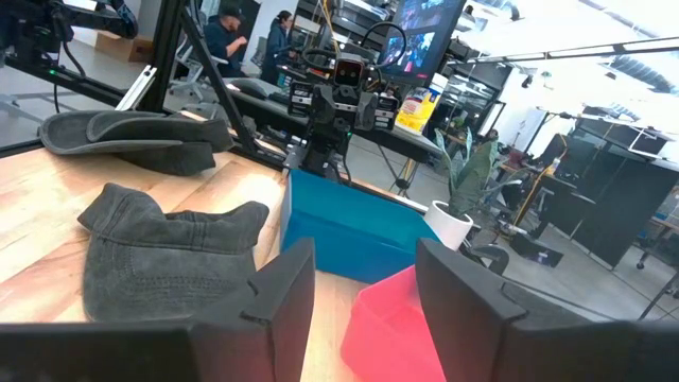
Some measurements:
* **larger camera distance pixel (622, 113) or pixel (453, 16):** pixel (622, 113)
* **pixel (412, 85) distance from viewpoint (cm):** 106.0
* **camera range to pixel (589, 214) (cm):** 434.5
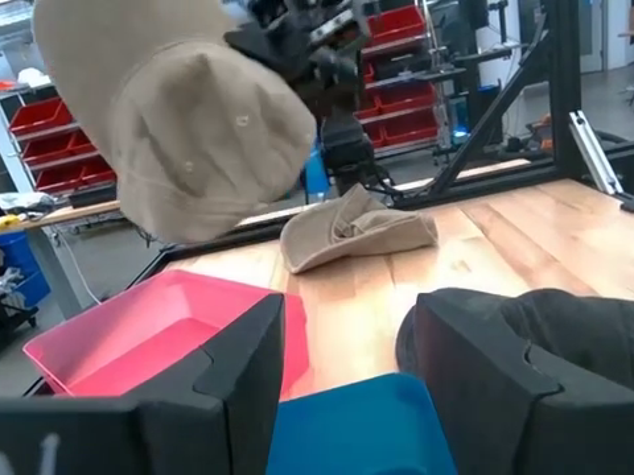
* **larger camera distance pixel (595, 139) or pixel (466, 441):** pixel (595, 139)
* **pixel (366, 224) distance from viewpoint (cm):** 63.9
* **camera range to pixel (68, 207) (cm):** 224.0
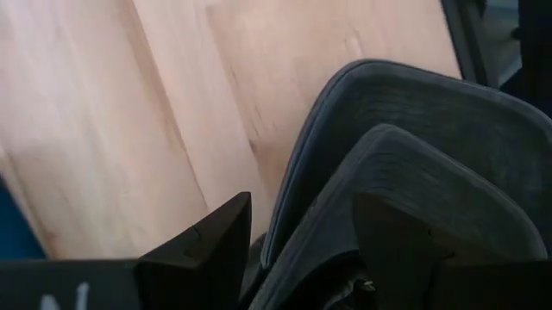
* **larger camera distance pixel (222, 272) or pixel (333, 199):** pixel (333, 199)
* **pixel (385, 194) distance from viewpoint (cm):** 18.7
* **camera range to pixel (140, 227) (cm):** 22.7
